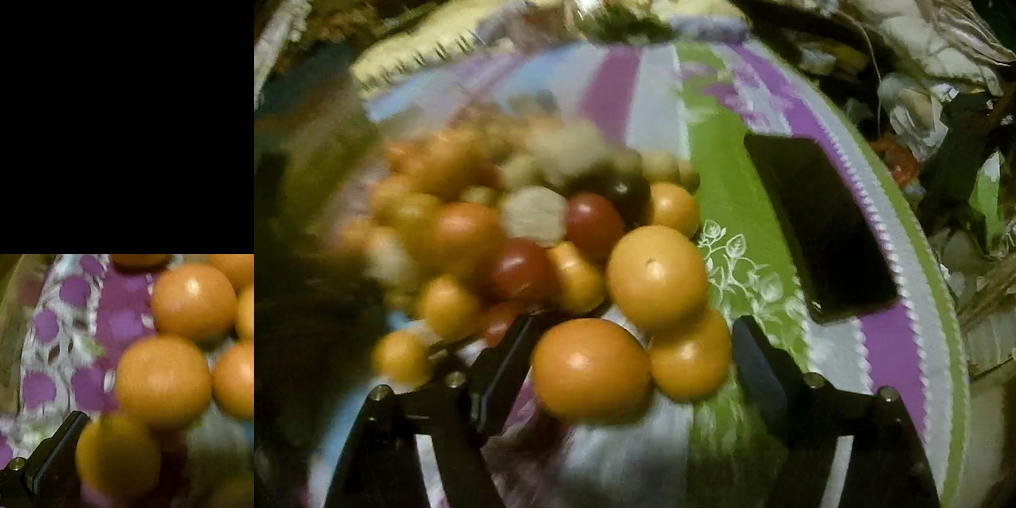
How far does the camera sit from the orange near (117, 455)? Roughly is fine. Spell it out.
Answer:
Eight centimetres
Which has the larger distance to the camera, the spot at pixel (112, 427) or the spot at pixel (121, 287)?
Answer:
The spot at pixel (121, 287)
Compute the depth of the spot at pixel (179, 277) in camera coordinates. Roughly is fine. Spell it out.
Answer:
Nine centimetres
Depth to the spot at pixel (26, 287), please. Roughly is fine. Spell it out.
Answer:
Thirteen centimetres
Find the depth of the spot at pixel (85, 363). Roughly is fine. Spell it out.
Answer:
Twelve centimetres
